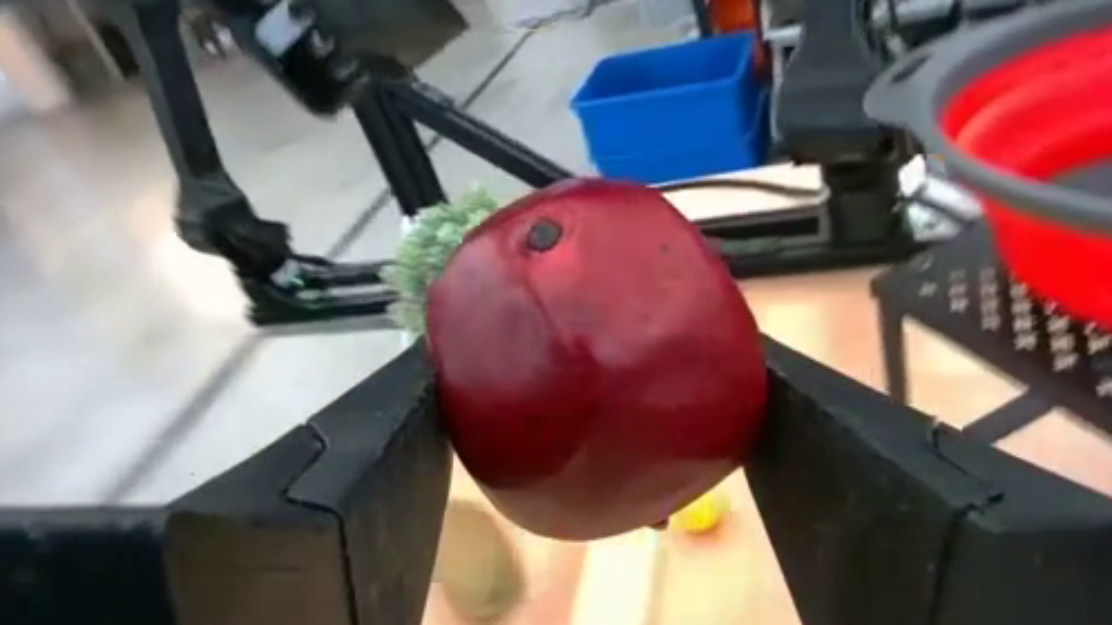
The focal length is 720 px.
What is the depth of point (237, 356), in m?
2.63
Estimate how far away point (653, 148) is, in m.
2.37
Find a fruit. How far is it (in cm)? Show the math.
Location: (592, 333)
Edges: (513, 203), (669, 515)
Span in pixels = sqrt((669 - 513)^2 + (515 - 203)^2) = 349 px
True span ≈ 4.2 cm
Depth = focal length * true span / span in pixels = 720 * 4.2 / 349 = 8.7 cm
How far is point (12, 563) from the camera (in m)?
0.04
